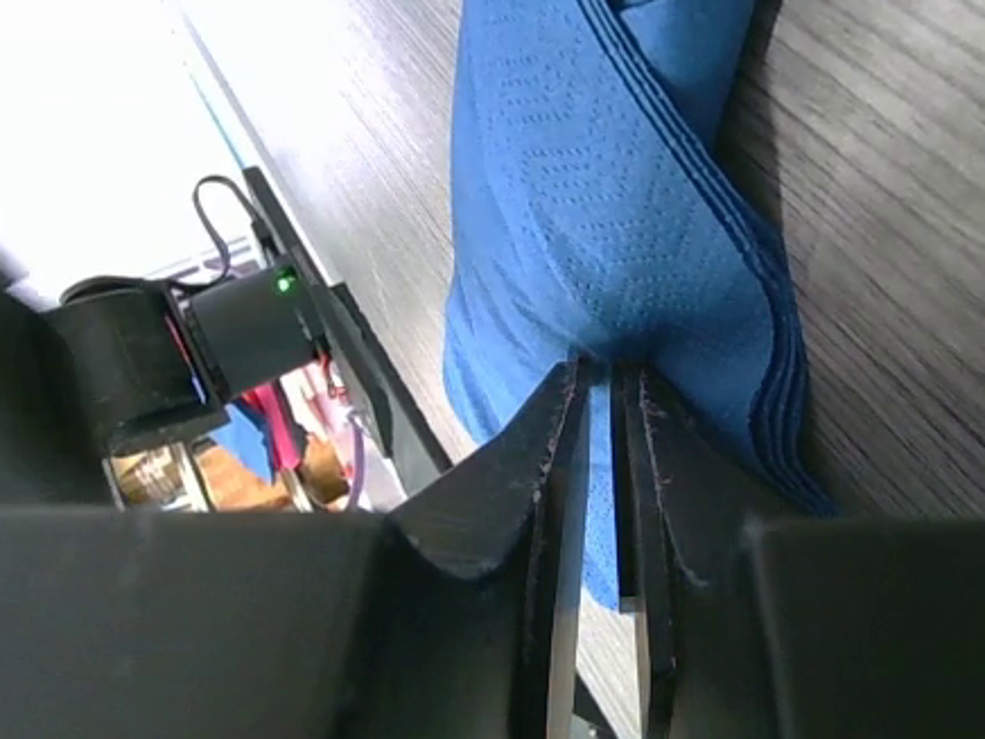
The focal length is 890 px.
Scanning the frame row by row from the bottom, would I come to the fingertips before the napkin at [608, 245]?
yes
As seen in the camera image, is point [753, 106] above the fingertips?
yes
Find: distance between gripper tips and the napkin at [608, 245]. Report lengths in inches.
1.6 in
